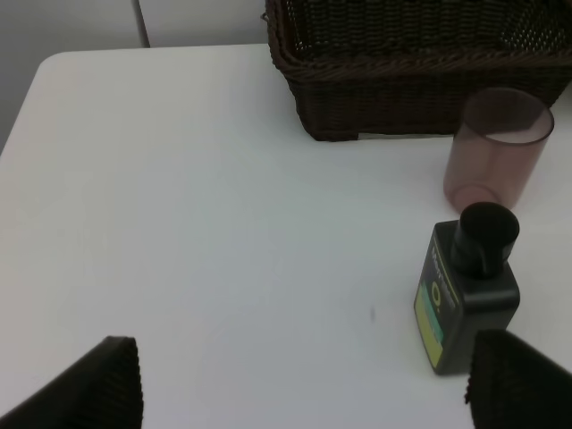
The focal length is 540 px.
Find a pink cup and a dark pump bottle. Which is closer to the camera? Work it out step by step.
Pink cup: pixel (496, 147), depth: about 40.8 cm
Dark pump bottle: pixel (467, 298), depth: about 31.3 cm
Depths: 31.3 < 40.8
Answer: dark pump bottle
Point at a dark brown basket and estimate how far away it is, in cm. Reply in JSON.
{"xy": [420, 80], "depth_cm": 47.7}
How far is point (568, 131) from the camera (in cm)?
54.9
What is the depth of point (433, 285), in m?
0.361
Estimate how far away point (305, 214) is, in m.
0.486
